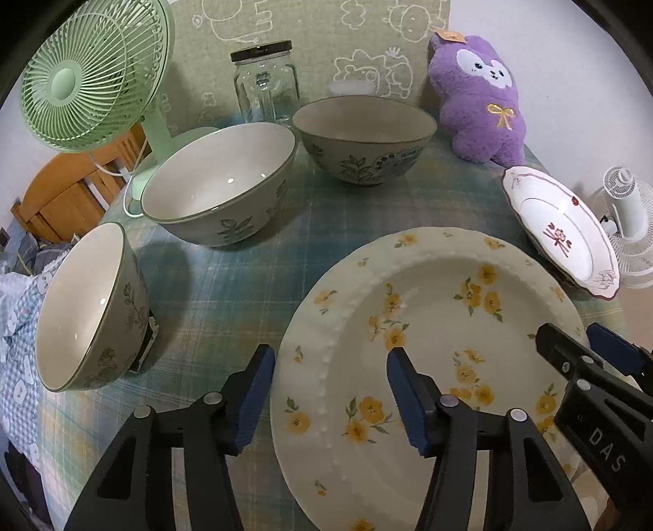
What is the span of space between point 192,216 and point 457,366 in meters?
0.18

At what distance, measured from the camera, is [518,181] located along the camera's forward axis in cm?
19.7

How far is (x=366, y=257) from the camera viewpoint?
14.6 cm

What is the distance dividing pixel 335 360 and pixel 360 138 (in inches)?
8.49

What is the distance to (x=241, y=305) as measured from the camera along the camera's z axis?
17.1cm

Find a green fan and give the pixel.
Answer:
(94, 73)

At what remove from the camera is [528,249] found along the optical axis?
0.597 ft

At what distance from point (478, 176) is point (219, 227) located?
278 mm

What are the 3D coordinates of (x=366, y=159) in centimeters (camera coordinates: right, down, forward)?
(2.7, -9.1, 16.5)

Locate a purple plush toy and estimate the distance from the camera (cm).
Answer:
(477,98), 20.2 cm

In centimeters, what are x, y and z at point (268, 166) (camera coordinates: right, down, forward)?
(-4.9, -9.5, 18.2)

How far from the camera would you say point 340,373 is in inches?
4.74

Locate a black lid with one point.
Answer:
[262,50]

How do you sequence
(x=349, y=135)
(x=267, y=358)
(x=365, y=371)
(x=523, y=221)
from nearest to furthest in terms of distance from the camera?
(x=267, y=358) < (x=365, y=371) < (x=523, y=221) < (x=349, y=135)

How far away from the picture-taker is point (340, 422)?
107 mm

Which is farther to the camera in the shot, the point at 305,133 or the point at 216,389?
the point at 305,133

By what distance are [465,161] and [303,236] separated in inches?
9.05

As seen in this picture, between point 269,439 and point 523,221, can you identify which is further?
point 523,221

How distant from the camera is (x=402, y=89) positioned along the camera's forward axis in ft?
1.00

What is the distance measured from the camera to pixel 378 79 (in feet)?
0.97
